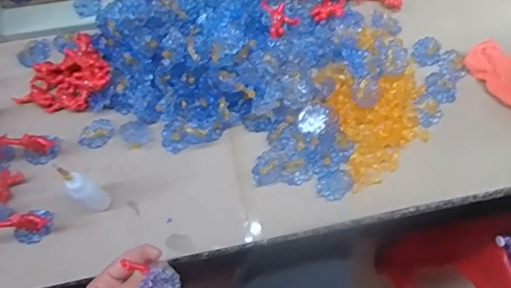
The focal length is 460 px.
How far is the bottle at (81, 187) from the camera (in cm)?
44.2
